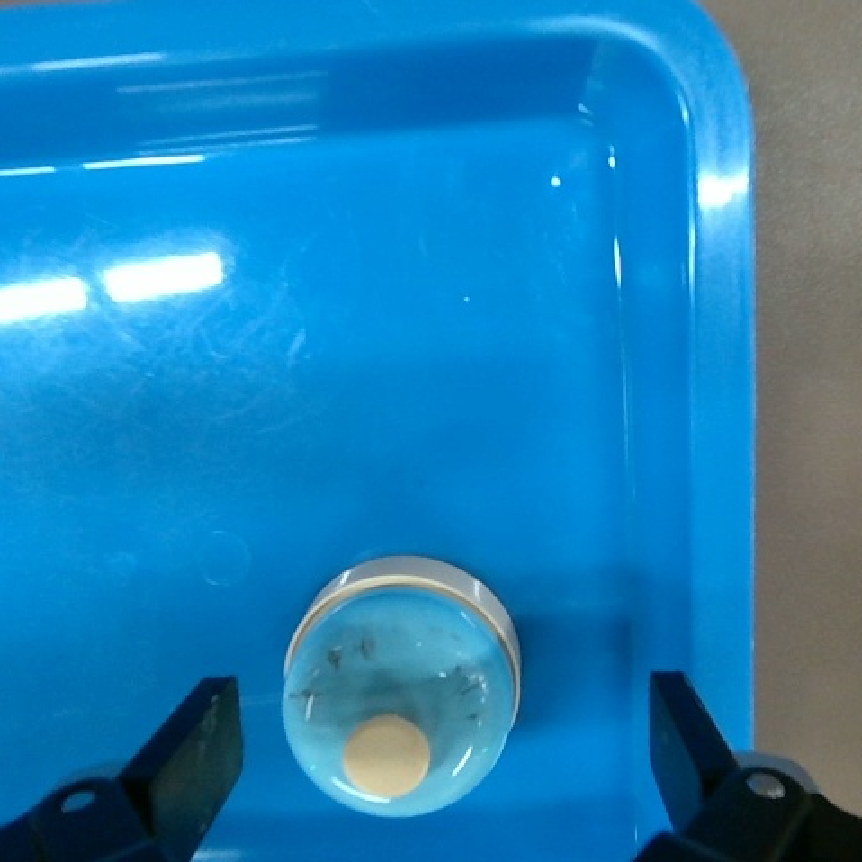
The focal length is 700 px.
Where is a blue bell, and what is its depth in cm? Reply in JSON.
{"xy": [402, 681], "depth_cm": 16.2}
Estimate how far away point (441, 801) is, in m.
0.167
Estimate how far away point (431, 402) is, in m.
0.184
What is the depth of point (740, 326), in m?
0.150
